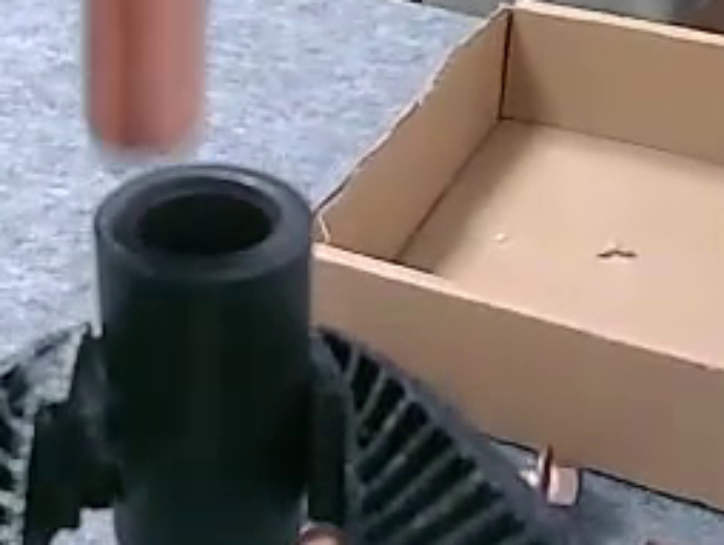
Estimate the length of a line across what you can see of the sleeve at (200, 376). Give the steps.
True size ≈ 1.9 cm
Edges: (106, 376), (309, 376)
Apparent size = 309 - 106 = 203 px
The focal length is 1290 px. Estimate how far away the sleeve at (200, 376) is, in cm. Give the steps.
Distance from the camera = focal length · true size / apparent size = 1290 · 1.9 / 203 = 12.1 cm
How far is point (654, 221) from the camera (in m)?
0.377
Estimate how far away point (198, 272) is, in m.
0.111
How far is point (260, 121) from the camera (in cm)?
43.0
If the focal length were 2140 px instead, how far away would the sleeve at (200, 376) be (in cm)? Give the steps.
Distance from the camera = focal length · true size / apparent size = 2140 · 1.9 / 203 = 20.0 cm
